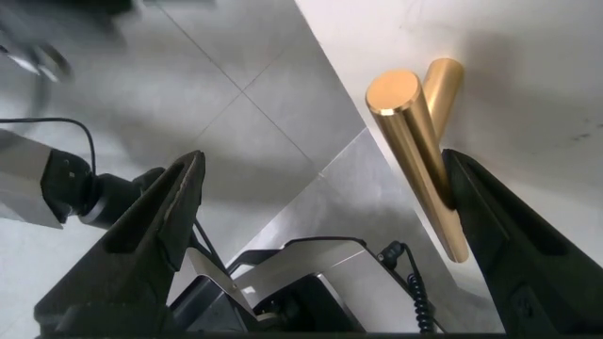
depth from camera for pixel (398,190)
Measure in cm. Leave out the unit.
80.9

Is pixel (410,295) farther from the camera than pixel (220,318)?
yes

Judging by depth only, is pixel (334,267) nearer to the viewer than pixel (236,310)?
no

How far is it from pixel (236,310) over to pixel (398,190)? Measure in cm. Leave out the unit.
53.3

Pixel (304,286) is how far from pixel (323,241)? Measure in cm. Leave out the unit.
9.3

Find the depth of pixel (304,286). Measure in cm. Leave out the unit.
58.1

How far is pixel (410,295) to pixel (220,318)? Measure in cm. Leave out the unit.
32.3

